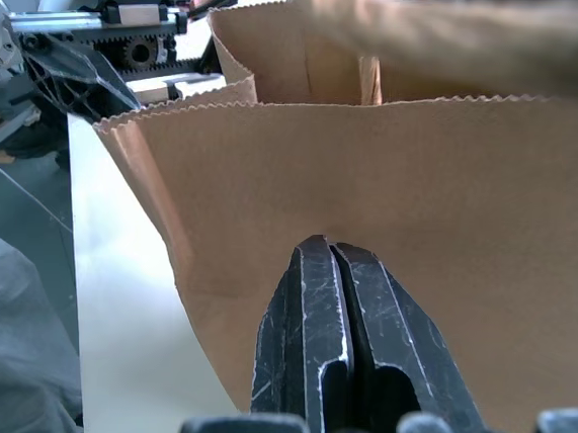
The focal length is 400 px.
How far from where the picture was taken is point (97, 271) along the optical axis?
0.894 ft

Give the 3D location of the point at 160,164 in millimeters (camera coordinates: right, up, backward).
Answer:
(-34, 14, -107)

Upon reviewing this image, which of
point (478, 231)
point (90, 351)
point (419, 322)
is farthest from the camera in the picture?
point (90, 351)

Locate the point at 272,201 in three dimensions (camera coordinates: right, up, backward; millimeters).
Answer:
(-4, 4, -107)

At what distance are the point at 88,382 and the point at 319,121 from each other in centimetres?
20.4

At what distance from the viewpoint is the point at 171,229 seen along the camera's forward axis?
12.2cm

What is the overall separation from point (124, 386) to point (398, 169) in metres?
0.192

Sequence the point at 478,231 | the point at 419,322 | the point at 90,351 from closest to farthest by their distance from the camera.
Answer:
the point at 419,322 < the point at 478,231 < the point at 90,351

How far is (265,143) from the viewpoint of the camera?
9.6 centimetres

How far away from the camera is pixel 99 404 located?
0.677ft

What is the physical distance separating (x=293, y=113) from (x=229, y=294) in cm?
7.0

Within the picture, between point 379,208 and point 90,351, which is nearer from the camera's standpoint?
point 379,208

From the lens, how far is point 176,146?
0.336 feet

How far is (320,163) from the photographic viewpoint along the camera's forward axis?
9.5 cm

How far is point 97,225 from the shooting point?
303mm

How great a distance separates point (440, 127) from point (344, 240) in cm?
3.9

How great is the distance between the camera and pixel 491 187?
0.277 ft

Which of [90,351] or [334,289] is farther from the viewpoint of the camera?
[90,351]

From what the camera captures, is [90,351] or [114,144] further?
[90,351]

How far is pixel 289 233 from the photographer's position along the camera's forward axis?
0.111m

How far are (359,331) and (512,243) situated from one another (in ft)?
0.164

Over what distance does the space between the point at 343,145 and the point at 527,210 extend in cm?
4.3

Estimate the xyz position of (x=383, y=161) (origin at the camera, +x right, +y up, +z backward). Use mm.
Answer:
(21, 12, -89)
